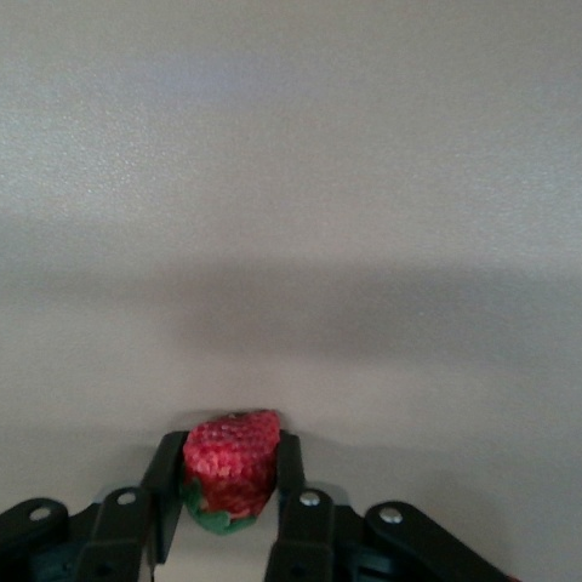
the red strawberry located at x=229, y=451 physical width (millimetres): 26
